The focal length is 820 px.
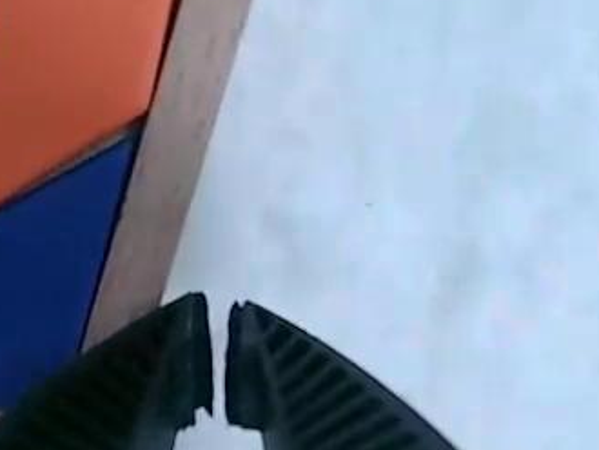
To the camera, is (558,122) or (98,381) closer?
(98,381)

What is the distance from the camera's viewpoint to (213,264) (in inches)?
5.37

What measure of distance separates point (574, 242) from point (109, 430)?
0.269ft

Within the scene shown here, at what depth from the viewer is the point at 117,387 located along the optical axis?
0.350ft

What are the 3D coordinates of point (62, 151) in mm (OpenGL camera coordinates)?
(-35, 11, -120)

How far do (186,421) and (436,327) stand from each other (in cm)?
4.6

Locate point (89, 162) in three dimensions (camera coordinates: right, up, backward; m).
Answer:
(-0.031, 0.009, -0.122)

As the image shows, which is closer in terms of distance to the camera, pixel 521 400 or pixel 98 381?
pixel 98 381

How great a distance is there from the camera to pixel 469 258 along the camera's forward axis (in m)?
0.138

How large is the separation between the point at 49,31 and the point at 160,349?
48 millimetres

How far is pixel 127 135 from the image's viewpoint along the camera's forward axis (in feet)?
0.403

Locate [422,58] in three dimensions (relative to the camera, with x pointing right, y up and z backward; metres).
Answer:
(0.019, 0.026, -0.130)

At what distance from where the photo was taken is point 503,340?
142mm

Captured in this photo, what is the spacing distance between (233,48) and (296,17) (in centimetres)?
1.4

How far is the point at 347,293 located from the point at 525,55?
0.157 ft

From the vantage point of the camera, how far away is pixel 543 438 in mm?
147

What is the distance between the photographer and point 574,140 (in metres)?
0.134

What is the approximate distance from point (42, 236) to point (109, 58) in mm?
29

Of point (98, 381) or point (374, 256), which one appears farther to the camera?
point (374, 256)

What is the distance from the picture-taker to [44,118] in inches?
4.69

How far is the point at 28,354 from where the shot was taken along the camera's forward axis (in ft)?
0.422
